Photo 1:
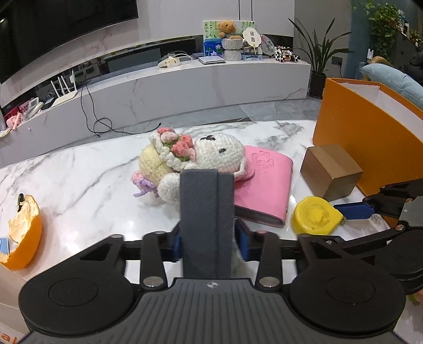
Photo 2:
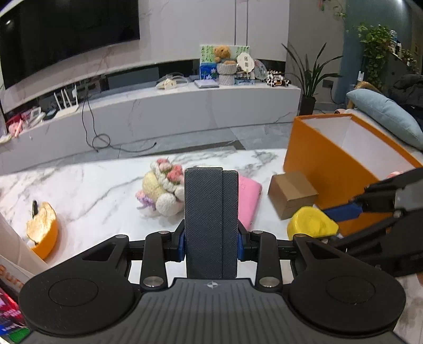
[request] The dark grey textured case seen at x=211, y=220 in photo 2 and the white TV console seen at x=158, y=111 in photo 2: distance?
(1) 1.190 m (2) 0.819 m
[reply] (1)
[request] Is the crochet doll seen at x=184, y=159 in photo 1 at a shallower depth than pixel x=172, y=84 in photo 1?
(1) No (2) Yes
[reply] (2)
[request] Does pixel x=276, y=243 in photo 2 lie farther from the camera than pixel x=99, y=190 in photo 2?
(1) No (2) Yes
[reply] (1)
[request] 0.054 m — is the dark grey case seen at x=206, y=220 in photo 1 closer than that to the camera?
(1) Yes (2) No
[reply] (2)
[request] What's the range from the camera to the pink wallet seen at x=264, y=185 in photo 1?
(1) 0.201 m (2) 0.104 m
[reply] (1)
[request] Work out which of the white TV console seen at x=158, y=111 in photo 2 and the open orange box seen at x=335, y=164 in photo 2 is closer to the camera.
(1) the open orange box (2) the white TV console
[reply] (1)
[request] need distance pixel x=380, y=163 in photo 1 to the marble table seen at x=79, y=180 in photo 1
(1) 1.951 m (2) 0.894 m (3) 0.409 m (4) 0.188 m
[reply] (3)
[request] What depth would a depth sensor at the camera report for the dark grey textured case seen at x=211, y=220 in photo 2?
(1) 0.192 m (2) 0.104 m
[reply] (2)
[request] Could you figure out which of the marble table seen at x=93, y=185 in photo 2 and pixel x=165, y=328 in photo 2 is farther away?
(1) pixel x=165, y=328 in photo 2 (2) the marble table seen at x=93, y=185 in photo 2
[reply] (2)
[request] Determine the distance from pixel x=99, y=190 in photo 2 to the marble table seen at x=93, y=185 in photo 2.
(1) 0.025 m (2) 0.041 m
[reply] (1)
